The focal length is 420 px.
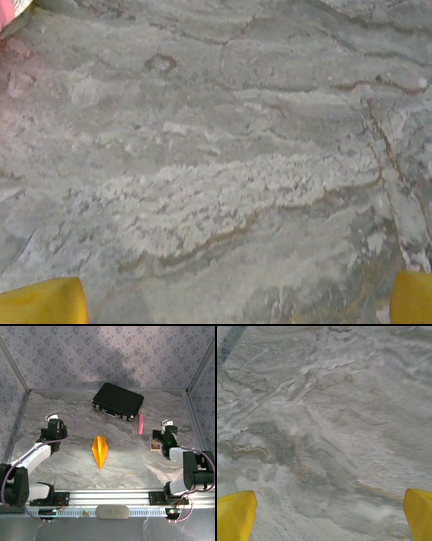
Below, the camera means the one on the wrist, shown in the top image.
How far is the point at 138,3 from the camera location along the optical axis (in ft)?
0.694

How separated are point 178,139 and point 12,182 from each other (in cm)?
6.6

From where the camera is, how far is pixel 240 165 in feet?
0.558

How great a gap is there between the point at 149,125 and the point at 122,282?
6.4 cm

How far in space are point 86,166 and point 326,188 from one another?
0.315ft

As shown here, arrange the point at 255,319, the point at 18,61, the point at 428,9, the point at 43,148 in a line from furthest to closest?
the point at 428,9 → the point at 18,61 → the point at 43,148 → the point at 255,319

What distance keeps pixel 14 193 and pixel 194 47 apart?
101 millimetres

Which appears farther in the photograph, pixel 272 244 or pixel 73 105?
pixel 73 105

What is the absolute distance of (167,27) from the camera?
204mm

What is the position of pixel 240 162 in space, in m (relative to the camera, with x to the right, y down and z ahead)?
(0.010, 0.000, 0.171)

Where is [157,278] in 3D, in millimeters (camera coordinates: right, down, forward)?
(-20, 40, 149)

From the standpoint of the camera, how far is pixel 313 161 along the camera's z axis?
0.564ft

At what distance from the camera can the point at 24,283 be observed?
14.7 centimetres

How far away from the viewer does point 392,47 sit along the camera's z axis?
0.666 feet

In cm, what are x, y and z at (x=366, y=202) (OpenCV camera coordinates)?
(6.0, 1.6, 16.4)

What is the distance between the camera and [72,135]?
0.174 m

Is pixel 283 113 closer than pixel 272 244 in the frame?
No

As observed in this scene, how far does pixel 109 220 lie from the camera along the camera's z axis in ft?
0.519

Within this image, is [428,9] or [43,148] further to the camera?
[428,9]

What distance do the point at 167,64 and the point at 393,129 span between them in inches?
4.18

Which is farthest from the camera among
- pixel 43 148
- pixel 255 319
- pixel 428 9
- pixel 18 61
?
pixel 428 9

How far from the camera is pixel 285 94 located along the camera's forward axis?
0.187m

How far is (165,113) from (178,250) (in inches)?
2.38
